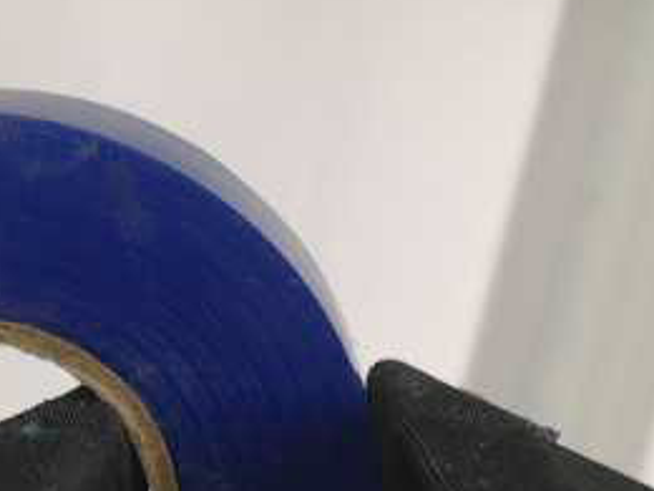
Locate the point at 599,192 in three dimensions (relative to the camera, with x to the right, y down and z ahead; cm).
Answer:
(5.7, -1.1, 34.2)

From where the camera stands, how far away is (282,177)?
0.343 meters

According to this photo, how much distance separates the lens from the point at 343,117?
34.3 cm

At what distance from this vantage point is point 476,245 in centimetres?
34.5

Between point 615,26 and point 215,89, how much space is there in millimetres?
85

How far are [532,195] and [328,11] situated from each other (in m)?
0.058

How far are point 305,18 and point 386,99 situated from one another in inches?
0.95

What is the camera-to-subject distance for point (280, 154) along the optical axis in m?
0.343

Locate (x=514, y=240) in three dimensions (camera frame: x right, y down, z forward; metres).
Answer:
(0.040, -0.001, 0.345)

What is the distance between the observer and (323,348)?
0.153m

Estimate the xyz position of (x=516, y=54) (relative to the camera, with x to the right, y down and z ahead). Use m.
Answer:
(0.040, -0.040, 0.344)

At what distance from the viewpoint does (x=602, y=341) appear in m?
0.330

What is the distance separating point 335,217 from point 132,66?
5.4 centimetres

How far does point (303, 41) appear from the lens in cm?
34.3

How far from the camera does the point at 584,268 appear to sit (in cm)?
34.1

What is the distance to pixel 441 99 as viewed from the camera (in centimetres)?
34.4
